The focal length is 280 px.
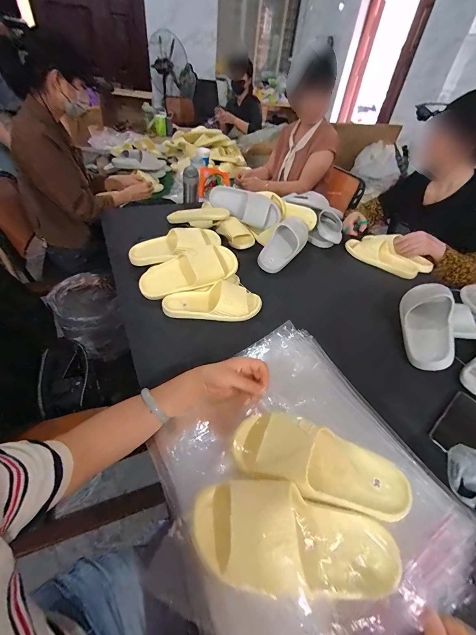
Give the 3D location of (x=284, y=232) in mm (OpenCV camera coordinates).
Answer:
(147, -270, 900)

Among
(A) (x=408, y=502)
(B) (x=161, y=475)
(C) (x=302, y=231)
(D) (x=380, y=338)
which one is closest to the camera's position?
(A) (x=408, y=502)

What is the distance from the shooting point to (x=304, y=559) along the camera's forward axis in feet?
0.994

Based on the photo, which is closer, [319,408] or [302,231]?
[319,408]

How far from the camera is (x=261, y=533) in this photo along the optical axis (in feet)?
1.035

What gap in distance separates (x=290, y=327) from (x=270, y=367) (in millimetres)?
90

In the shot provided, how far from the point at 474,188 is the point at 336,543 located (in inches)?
48.11

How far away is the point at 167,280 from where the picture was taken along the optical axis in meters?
0.704

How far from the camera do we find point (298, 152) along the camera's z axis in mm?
1609

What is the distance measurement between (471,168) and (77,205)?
1.469 m

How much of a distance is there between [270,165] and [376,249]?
1133 mm

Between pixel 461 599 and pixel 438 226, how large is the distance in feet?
3.770

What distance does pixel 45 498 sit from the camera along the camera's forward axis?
0.307 meters

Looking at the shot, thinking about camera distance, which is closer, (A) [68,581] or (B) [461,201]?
(A) [68,581]

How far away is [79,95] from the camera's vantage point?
1.085 metres

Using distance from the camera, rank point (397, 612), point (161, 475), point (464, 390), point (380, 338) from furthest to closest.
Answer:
point (380, 338)
point (464, 390)
point (161, 475)
point (397, 612)

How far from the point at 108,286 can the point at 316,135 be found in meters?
1.382

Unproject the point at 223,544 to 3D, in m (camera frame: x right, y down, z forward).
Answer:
(-0.016, 0.252, 0.315)

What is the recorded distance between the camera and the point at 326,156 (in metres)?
1.513

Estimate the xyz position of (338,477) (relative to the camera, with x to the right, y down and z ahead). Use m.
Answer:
(0.141, 0.223, 0.395)

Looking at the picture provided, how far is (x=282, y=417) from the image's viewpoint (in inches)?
16.19

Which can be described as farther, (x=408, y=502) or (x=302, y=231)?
(x=302, y=231)

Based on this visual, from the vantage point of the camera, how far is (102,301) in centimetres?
94.5
